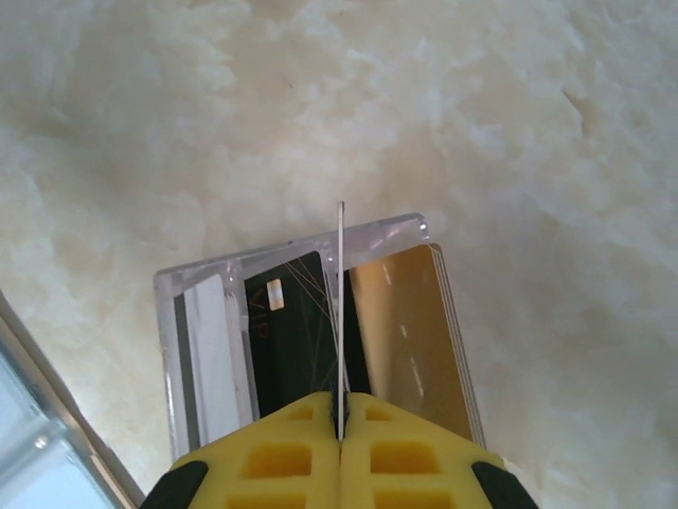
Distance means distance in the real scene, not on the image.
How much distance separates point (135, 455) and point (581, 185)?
24.8 cm

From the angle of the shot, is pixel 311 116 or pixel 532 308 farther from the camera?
pixel 311 116

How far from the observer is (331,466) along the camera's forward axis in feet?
0.205

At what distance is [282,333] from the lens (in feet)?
0.505

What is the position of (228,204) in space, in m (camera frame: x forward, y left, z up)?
(0.208, 0.055, 0.027)

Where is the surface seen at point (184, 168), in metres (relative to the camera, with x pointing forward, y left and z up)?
(0.212, 0.079, 0.046)

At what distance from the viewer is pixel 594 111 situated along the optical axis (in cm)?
21.5

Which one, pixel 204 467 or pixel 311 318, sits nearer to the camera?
pixel 204 467

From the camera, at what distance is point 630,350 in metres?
0.191

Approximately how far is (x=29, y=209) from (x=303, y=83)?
0.508 feet

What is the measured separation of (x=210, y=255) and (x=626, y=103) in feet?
0.747

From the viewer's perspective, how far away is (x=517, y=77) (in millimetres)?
219

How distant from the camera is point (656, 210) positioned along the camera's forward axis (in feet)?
0.668

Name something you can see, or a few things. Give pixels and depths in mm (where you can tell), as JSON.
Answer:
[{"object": "clear card holder", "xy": [196, 308]}, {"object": "counter", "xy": [509, 127], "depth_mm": 214}, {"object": "gold card", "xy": [403, 329], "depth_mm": 136}, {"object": "credit cards", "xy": [302, 329], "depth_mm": 148}]

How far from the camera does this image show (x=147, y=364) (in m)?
0.193

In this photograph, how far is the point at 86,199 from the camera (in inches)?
8.27

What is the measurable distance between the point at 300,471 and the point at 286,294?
85 millimetres

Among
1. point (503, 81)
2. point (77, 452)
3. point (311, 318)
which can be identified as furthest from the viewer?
point (503, 81)
